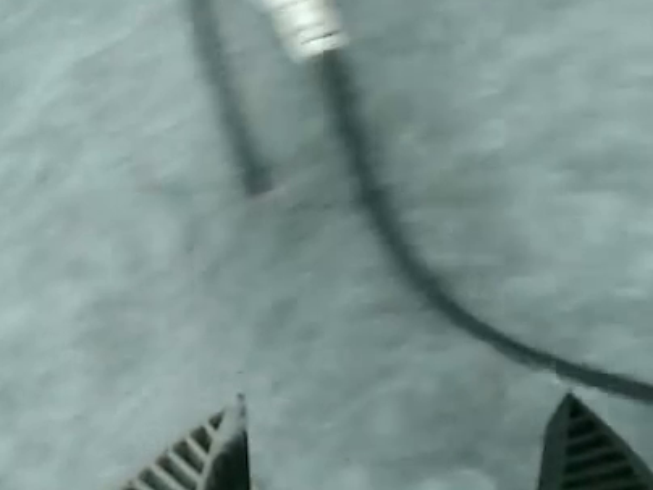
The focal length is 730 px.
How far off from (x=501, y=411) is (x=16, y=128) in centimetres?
15.7

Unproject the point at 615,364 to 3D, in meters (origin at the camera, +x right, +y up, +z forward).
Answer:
(0.070, -0.029, 0.177)

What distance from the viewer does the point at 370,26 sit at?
0.202 metres

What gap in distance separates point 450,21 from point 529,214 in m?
0.056

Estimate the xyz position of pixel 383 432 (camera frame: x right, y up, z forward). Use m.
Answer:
(0.015, -0.048, 0.183)

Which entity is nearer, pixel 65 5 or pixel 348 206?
pixel 348 206

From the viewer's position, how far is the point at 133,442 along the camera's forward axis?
19.3 cm

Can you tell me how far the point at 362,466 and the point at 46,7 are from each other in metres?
0.159

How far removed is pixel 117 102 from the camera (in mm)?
210

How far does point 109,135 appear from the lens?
8.23 inches

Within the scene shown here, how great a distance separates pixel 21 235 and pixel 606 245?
158 millimetres

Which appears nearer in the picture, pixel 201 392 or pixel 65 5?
pixel 201 392

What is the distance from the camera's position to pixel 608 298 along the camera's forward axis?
180 mm

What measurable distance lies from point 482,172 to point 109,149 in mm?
103

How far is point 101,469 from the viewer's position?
0.193 meters

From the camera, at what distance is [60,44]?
8.51 inches

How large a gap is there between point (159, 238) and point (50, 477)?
0.072 metres

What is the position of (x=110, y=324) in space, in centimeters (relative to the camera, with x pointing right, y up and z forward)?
(-5.9, -2.2, 20.0)

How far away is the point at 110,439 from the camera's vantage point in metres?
0.194

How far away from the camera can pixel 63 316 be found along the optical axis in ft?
0.663

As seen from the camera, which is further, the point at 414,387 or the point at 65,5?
the point at 65,5
